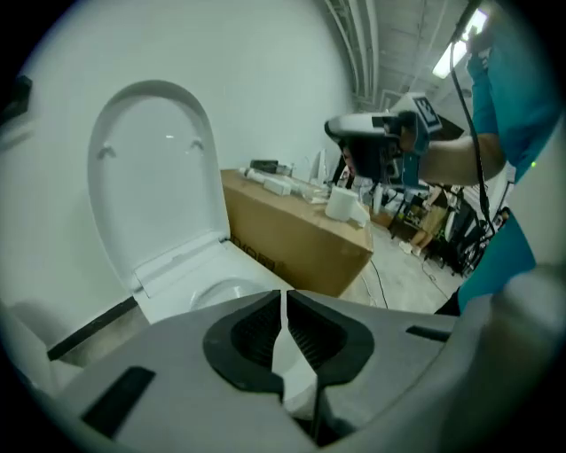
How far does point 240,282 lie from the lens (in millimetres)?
383

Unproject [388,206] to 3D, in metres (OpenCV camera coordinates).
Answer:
(2.372, -0.460, 2.555)

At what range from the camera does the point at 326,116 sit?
5.013 feet

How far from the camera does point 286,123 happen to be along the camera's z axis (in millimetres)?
973

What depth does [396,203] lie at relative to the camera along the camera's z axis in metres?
2.455

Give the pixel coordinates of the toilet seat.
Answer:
(155,168)

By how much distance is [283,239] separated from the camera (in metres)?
0.423

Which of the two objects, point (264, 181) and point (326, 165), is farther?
point (326, 165)

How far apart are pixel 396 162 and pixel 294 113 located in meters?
1.249

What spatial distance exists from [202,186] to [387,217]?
3072mm

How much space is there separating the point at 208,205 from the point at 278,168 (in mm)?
661

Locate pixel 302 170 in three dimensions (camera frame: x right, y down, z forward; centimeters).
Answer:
(16.6, -49.0, 111.6)

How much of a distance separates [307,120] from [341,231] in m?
1.422

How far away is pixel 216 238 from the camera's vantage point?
18.69 inches

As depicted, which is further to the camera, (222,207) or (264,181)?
(264,181)

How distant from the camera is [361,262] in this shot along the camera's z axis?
323 millimetres

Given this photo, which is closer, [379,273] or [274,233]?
[274,233]

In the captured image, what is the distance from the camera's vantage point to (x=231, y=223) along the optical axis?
527 mm
